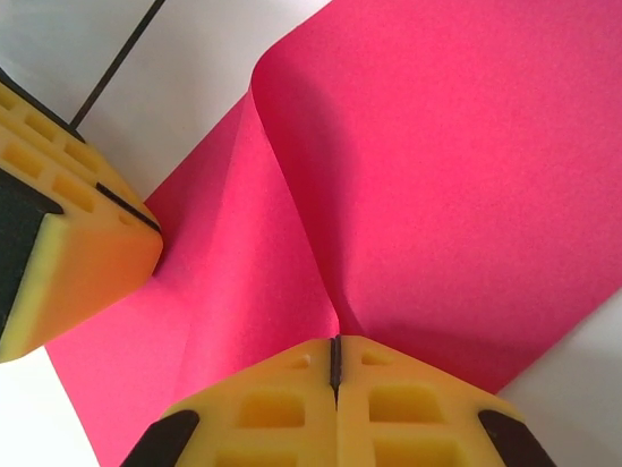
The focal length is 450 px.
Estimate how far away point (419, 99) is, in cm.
10.6
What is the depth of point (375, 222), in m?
0.104
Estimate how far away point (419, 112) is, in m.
0.105
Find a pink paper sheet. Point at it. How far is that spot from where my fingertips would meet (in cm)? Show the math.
Where the fingertips would meet: at (337, 365), depth ≈ 9.3 cm
Pink paper sheet: at (446, 167), depth ≈ 10.0 cm
Forward = object depth - fingertip depth = 10.0 - 9.3 = 0.7 cm
Right of the fingertips ≈ 2.5 cm
Down from the fingertips ≈ -4.2 cm
Distance = √(forward² + right² + down²) = √(0.7² + 2.5² + (-4.2)²) = 4.9 cm
